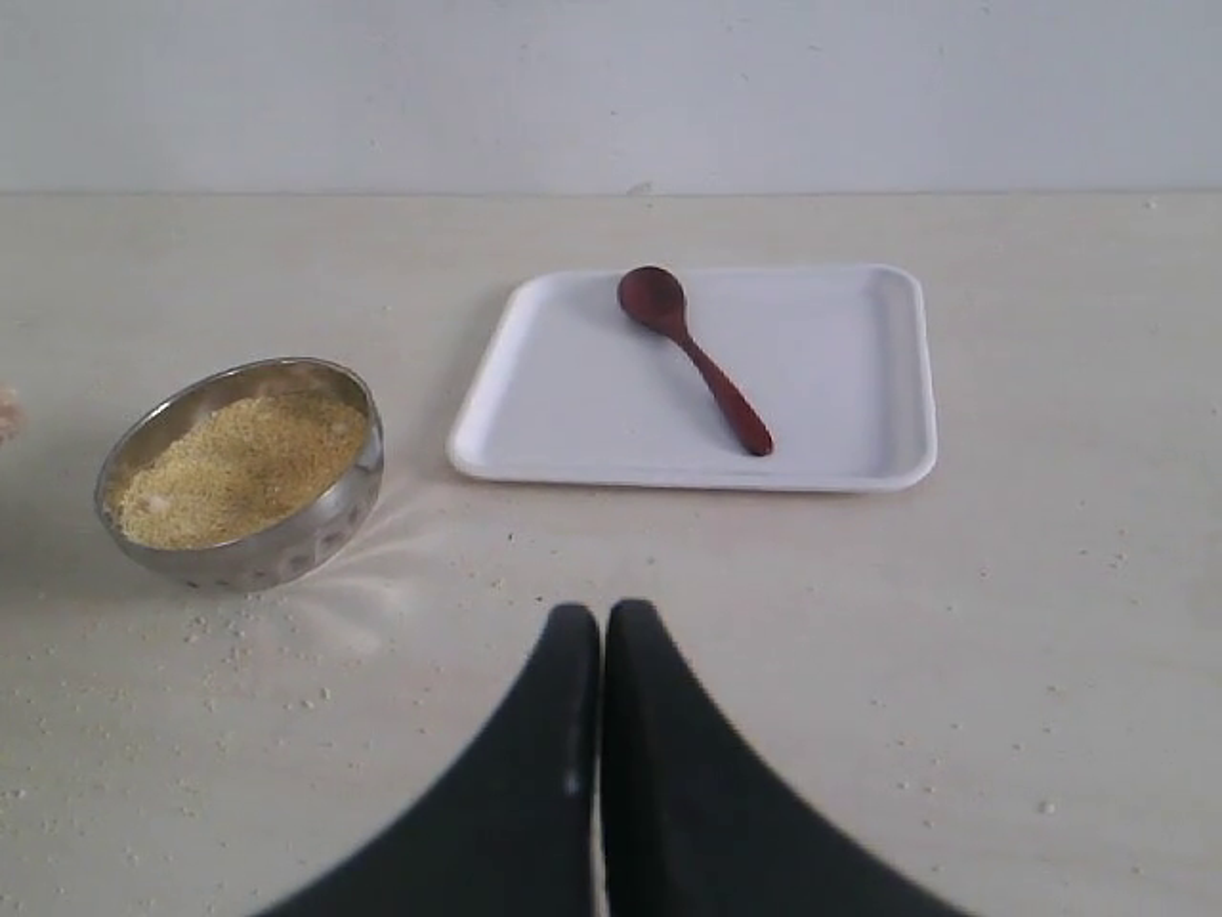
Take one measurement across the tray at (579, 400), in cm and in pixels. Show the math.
Real size ≈ 26.0 cm
Edges: (476, 377), (930, 377)
Apparent size = 930 − 476 = 454 px
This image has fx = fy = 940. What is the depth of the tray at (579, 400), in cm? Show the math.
Distance from the camera = focal length × real size ÷ apparent size = 940 × 26.0 ÷ 454 = 53.8 cm
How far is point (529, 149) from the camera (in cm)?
72.6
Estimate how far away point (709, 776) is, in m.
0.078
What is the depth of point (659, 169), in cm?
70.9
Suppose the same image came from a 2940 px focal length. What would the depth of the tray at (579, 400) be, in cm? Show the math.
Distance from the camera = focal length × real size ÷ apparent size = 2940 × 26.0 ÷ 454 = 168.4 cm
